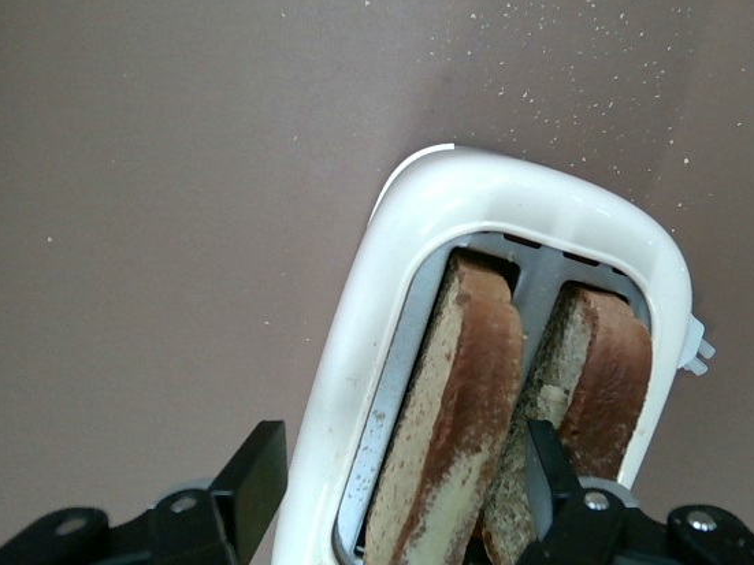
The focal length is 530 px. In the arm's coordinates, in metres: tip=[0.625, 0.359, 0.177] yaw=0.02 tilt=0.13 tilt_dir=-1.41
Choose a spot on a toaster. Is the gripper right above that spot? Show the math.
Toaster: pixel (404, 264)
Where the gripper would land: (404, 442)
Error right in the image ≈ 0.000 m
Error up in the image ≈ 0.051 m
Image right, in the arm's axes = (cos(yaw), sin(yaw)) = (cos(0.02), sin(0.02)) = (1.000, 0.020)
Image up, in the arm's axes = (-sin(yaw), cos(yaw)) = (-0.020, 1.000)
Move = error right * image right + error up * image up = 0.000 * (1.000, 0.020) + 0.051 * (-0.020, 1.000) = (-0.001, 0.051) m
Goal = tip + move = (0.625, 0.359) + (-0.001, 0.051) = (0.624, 0.410) m
Length of the move = sqrt((-0.001)^2 + 0.051^2) = 0.051 m
Lined up (within 0.02 m)? 0.051 >= 0.02, so no
